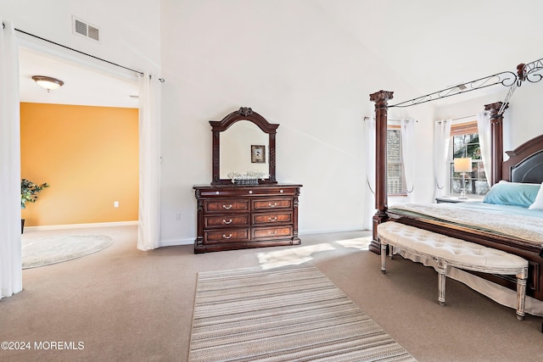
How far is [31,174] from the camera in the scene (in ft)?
17.2

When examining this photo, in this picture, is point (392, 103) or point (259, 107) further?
point (392, 103)

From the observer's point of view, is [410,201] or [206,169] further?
[410,201]

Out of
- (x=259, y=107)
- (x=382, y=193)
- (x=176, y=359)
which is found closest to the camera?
(x=176, y=359)

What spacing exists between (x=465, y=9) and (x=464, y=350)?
4055 mm

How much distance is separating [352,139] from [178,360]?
4.59 metres

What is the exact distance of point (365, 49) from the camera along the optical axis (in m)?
5.12

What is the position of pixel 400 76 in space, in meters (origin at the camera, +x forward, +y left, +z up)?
(5.37, -2.62, 2.11)

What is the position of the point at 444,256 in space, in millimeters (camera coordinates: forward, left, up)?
(2254, -1469, -643)

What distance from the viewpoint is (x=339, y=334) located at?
189 centimetres

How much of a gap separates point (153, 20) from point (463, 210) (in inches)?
193

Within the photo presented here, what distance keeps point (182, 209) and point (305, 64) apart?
3347mm

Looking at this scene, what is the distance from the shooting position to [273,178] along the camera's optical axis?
4566 millimetres

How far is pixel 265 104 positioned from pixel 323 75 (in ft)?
4.26

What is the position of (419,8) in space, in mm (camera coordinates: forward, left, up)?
(3826, -2139, 2500)

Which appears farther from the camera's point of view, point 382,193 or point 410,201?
point 410,201

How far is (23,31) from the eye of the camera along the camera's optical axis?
251cm

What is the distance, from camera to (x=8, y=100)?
7.88ft

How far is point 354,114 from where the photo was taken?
518 centimetres

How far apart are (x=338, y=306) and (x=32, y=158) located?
6.28 meters

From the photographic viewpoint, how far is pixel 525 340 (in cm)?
183

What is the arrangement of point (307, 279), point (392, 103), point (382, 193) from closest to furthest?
point (307, 279) < point (382, 193) < point (392, 103)

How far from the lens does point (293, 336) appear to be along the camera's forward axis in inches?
73.9
